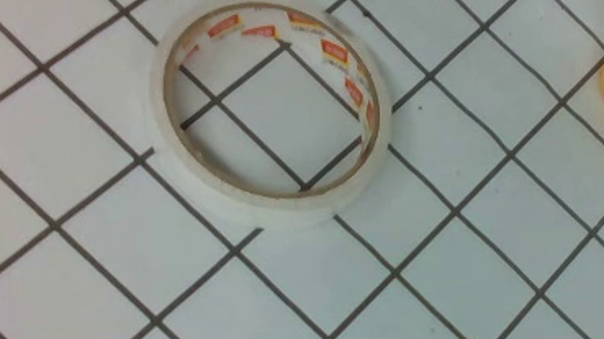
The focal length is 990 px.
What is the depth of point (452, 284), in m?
0.39
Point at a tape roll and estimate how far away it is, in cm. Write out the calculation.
Pixel: (244, 18)
Edges: (151, 112), (390, 112)
Size in pixels = 390 − 151 = 239 px
Real size ≈ 9.1 cm
Distance = focal length × real size / size in pixels = 990 × 9.1 / 239 = 37.7 cm
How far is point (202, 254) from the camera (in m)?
0.36
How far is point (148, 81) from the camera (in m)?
0.37
